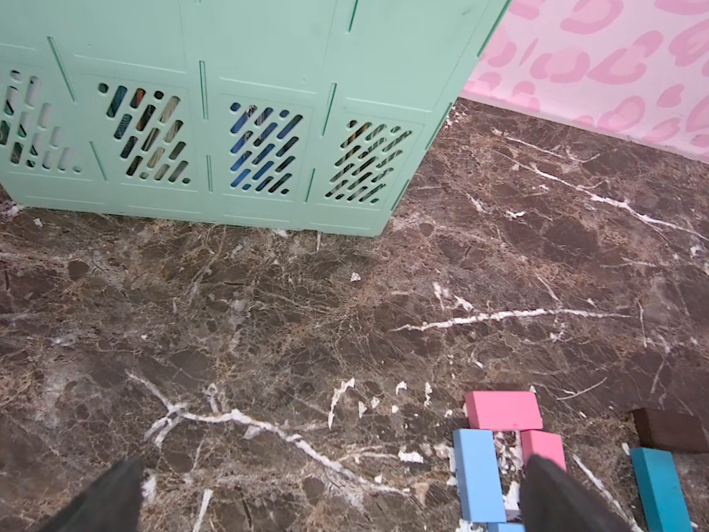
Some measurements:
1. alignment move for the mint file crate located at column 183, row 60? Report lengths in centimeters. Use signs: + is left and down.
(8.8, -7.8)
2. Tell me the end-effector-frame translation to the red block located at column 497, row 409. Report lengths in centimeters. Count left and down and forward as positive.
(-13.8, 17.0, 17.9)
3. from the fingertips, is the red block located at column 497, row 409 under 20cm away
No.
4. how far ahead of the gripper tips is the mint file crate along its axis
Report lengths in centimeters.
19.4
